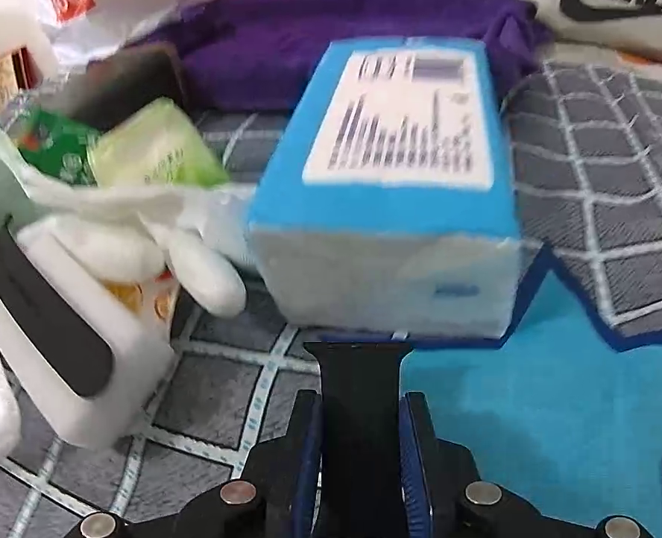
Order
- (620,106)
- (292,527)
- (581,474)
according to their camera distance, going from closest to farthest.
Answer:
(292,527)
(581,474)
(620,106)

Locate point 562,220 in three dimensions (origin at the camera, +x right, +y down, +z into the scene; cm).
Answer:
(11.2, -2.4, 20.3)

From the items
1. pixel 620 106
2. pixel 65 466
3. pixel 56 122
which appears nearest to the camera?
pixel 65 466

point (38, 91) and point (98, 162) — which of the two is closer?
point (98, 162)

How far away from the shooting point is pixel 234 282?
0.17 meters

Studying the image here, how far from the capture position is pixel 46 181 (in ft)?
0.56

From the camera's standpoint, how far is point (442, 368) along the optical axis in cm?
15.9

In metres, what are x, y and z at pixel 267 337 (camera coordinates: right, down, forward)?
(-0.025, 0.027, 0.178)

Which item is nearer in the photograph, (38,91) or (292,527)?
(292,527)

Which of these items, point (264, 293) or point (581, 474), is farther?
point (264, 293)

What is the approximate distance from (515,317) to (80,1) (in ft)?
1.77

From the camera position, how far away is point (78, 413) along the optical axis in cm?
13.0

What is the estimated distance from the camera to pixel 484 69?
20.0cm

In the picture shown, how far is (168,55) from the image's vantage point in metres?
0.29

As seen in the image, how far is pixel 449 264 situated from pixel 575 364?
0.212 ft

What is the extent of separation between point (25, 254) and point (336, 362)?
0.428 feet

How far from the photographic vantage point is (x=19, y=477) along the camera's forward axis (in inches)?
5.88

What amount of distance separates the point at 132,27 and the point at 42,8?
0.16 m

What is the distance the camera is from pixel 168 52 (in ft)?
0.95

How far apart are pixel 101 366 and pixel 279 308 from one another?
7.1 centimetres

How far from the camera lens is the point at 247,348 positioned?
17.6 cm

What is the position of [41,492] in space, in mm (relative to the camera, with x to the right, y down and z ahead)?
(-121, 89, 145)

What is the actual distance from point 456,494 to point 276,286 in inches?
4.14
